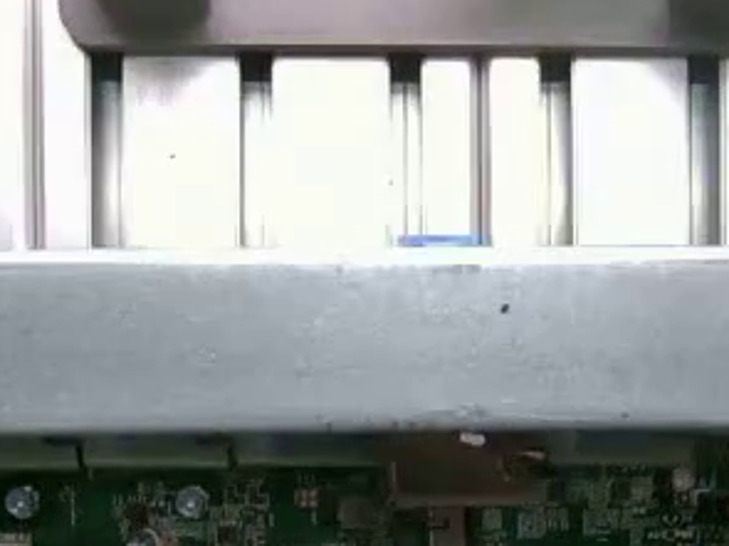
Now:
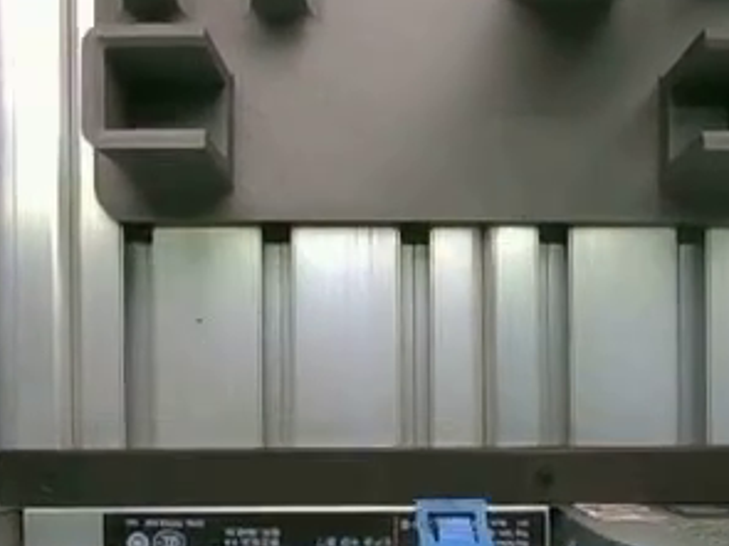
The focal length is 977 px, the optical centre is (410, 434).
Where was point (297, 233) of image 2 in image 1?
[279, 64]
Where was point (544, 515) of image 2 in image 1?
hidden
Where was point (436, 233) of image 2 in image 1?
[429, 64]
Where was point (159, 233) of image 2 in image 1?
[129, 64]
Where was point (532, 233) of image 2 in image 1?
[532, 64]
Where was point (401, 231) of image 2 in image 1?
[391, 61]
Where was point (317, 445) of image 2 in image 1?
hidden
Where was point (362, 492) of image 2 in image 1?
hidden
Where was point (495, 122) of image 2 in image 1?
out of view
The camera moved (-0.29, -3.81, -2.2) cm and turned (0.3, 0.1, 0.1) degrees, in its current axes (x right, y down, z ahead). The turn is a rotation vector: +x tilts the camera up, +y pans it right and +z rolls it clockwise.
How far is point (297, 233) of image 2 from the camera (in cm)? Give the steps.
Same point in image 1: (279, 64)
Lens distortion: small
With the camera's turn undone = (279, 64) rotated by (-0.3, -0.1, -0.1) degrees = (277, 70)
Shift in y = 70 - 233 = -163 px
Pixels from centre = 70 - 434 = -364 px
Depth = (focal length * move down - pixels from centre * move ahead) / shift = (977 * (-3.81) - (-364) * (-2.2)) / (-163) = (-3722.37 - 800.8) / (-163) = -4523.17 / (-163) = 27.7 cm
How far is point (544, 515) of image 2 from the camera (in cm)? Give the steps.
Same point in image 1: hidden, so can't triangulate
Estimated depth ~ 26.3 cm
